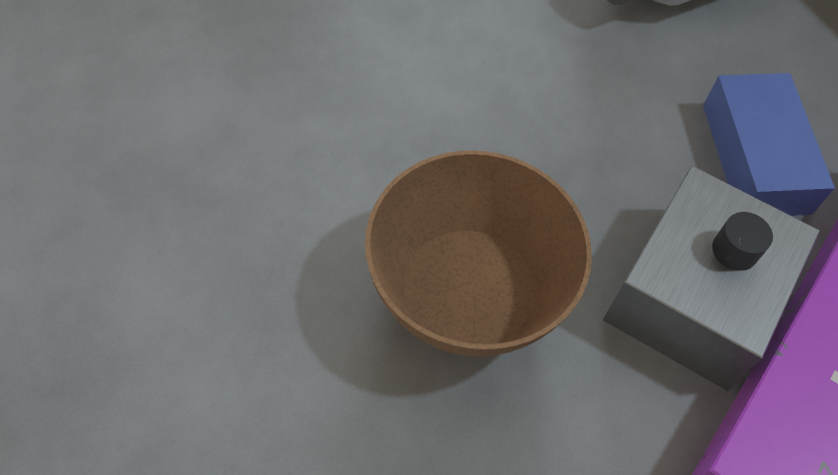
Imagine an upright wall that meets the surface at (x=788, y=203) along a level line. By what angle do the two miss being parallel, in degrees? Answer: 0°
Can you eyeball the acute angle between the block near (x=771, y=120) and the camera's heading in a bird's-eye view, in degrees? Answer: 10°
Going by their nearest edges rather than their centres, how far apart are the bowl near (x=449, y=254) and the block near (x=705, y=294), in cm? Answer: 1.5 cm
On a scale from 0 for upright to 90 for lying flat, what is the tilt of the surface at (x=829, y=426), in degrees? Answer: 90°
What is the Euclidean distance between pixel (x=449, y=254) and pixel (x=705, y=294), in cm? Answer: 9.8 cm
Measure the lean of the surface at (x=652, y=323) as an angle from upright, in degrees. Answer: 0°
